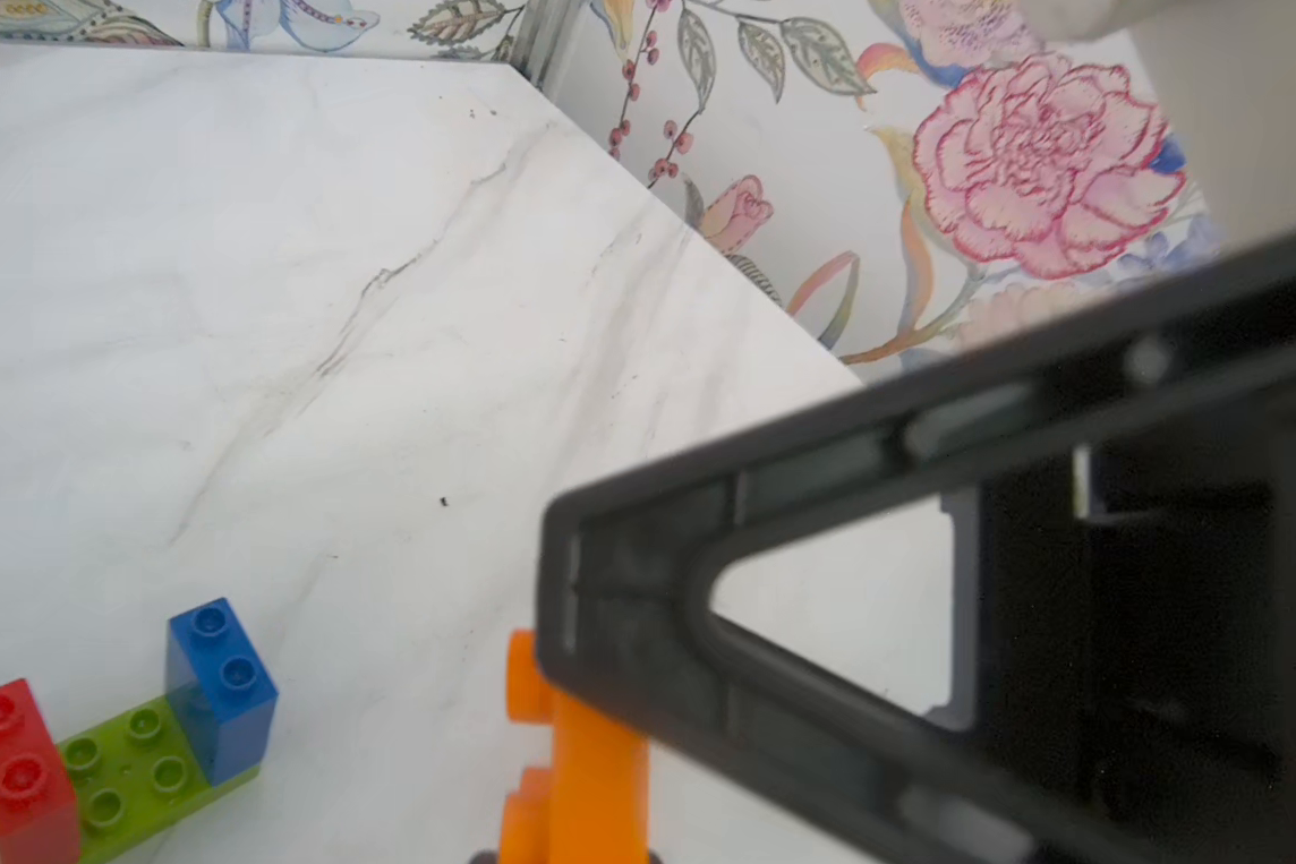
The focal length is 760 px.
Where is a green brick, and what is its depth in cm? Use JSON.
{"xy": [135, 770], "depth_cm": 20.9}
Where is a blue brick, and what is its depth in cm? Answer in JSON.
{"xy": [226, 694], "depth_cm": 19.2}
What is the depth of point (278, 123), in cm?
46.8
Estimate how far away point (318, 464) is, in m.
0.312
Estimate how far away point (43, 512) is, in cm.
25.6
